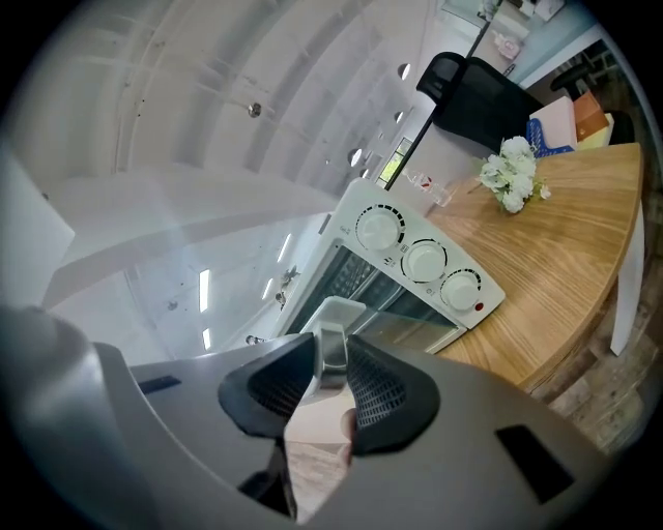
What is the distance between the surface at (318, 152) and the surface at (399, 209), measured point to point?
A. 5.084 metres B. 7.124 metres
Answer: A
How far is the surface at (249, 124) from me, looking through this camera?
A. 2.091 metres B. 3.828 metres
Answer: A
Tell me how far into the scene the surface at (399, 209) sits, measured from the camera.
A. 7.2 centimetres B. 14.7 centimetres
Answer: B
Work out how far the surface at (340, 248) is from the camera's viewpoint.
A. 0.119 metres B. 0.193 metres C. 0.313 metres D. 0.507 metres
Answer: B
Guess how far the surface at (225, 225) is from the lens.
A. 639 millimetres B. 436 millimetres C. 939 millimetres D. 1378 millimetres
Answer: D
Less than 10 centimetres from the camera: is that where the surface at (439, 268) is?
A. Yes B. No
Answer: B
